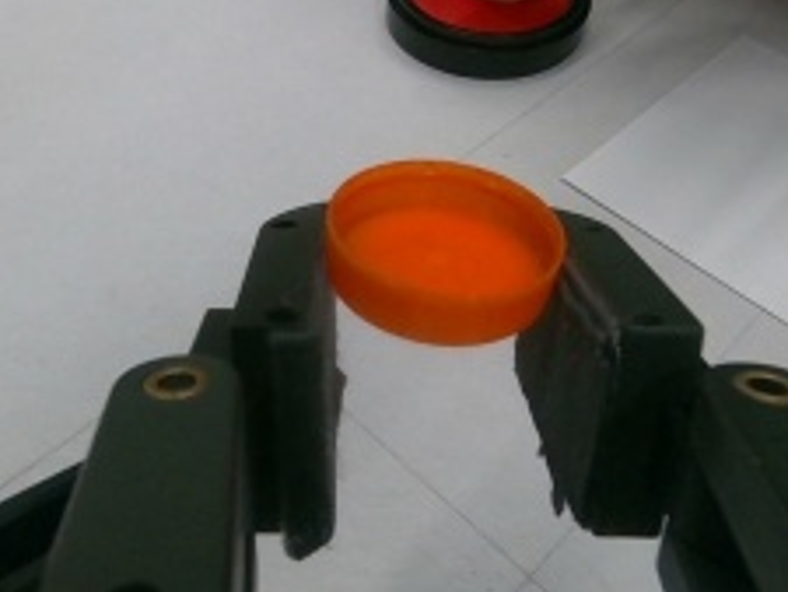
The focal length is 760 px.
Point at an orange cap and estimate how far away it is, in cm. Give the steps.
Location: (443, 250)
Edge pixels: (327, 253), (565, 253)
Apparent size = 565 - 327 = 238 px
True size ≈ 3.2 cm
Depth = focal length · true size / apparent size = 760 · 3.2 / 238 = 10.2 cm
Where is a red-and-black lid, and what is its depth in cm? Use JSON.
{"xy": [488, 8], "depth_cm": 24.7}
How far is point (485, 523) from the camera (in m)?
0.158
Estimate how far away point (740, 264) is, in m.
0.201
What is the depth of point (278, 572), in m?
0.151
